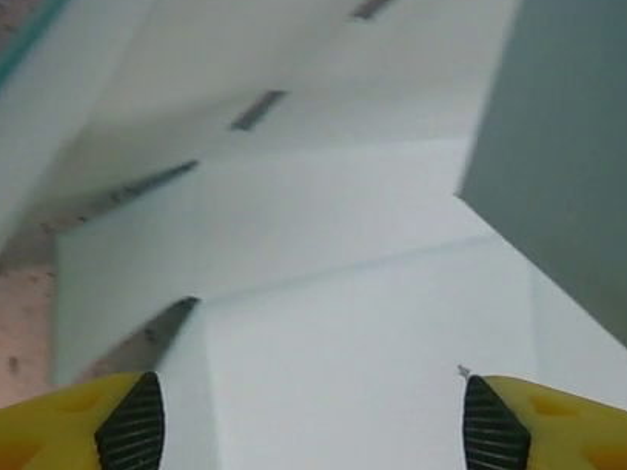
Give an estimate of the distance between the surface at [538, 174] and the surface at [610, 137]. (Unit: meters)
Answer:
0.011 meters
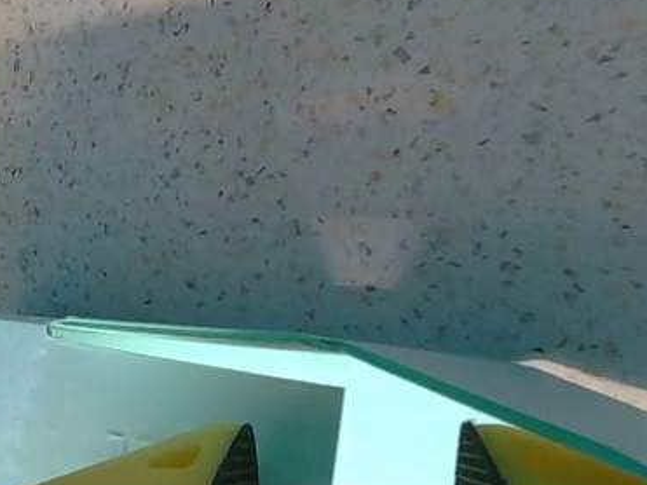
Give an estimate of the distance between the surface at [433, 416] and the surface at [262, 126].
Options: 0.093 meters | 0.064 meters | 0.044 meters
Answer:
0.093 meters
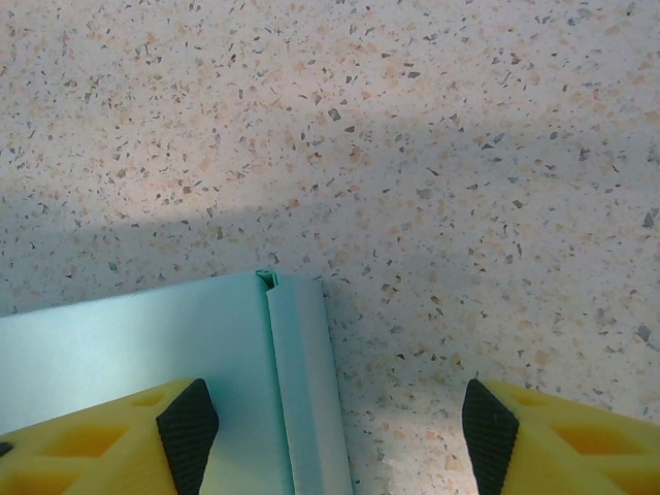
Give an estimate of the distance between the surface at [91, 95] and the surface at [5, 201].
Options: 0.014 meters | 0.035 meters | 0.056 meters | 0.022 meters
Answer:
0.056 meters
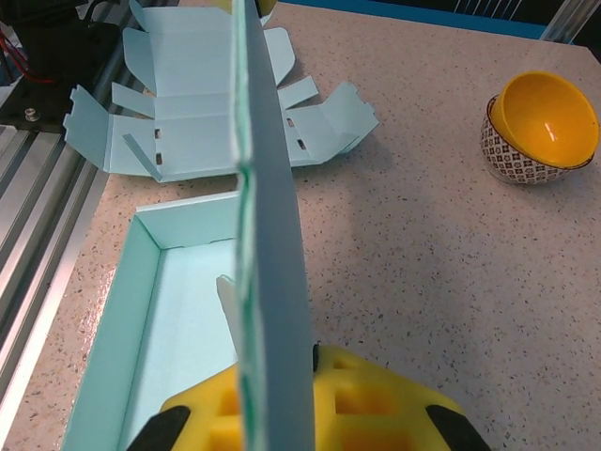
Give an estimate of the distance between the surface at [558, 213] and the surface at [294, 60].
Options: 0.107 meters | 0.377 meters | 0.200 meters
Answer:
0.377 meters
